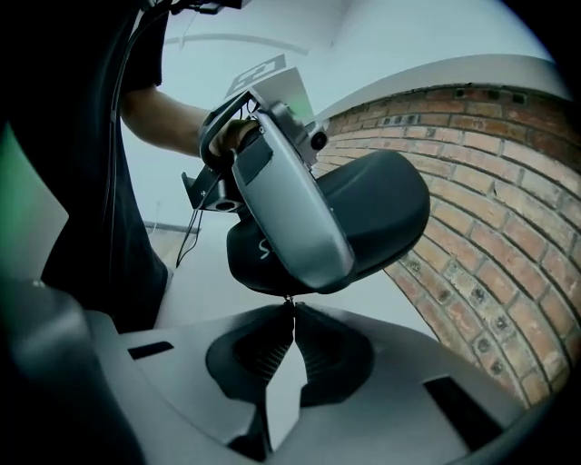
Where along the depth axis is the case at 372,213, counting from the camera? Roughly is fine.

The camera is separated from the case at 372,213 by 68 mm.

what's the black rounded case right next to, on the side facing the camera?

a grey handheld gripper device

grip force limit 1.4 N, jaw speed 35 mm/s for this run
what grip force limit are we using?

The grip force limit is 1.4 N.

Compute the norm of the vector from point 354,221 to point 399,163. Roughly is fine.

Point 354,221 and point 399,163 sit about 54 mm from each other.

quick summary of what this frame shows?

A wide-angle view over a gripper's jaws shows a person holding a grey device beside a black rounded case, with a brick wall on the right.

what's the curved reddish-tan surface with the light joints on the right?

It's a brick wall, bent by the wide-angle lens.

